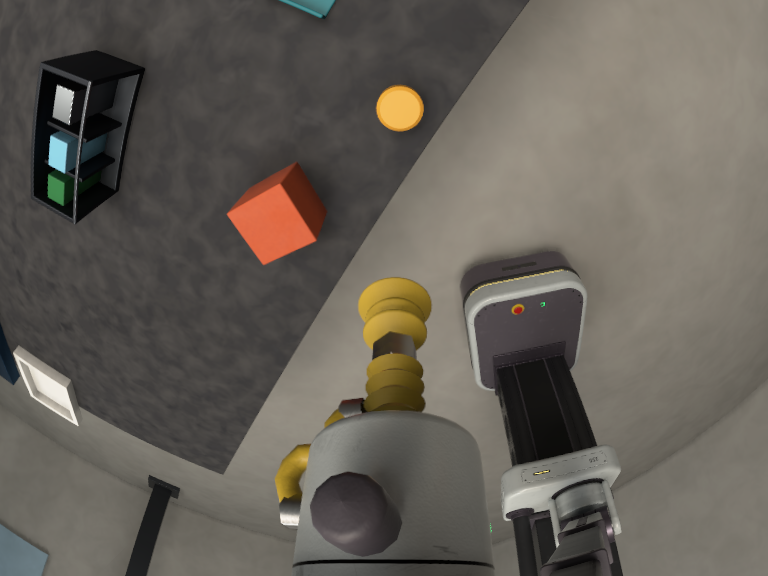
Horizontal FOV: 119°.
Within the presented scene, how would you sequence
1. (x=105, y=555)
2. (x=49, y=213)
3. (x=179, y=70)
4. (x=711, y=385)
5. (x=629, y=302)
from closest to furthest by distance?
(x=179, y=70), (x=49, y=213), (x=629, y=302), (x=711, y=385), (x=105, y=555)

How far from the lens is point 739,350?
180.4 cm

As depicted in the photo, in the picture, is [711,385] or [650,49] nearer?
[650,49]

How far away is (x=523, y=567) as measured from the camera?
769mm

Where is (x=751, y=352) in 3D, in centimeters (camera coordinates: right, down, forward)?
(287.1, 50.4, 182.6)

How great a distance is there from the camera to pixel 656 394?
2050 mm

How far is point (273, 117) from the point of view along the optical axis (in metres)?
0.402

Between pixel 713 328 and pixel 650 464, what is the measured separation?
208.0 cm

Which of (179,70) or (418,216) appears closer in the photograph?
(179,70)

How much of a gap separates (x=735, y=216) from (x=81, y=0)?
2.371m

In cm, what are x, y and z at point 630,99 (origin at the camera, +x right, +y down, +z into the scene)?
(89.4, -68.4, 100.7)

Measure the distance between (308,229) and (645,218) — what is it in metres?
1.513

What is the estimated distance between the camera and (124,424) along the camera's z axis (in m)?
0.904

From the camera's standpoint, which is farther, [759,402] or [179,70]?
[759,402]

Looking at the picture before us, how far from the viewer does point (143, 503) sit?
140.61 inches

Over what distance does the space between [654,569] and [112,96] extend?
4.671 m

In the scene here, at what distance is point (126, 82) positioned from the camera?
34.8 cm

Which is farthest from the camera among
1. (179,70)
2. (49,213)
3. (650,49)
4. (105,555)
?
(105,555)

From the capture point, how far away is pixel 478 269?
1404mm

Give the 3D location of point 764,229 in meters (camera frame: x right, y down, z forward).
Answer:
(2.095, -0.322, 1.235)

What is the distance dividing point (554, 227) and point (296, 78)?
1.248 meters

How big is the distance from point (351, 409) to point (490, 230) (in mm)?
1371

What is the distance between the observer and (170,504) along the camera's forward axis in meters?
3.790
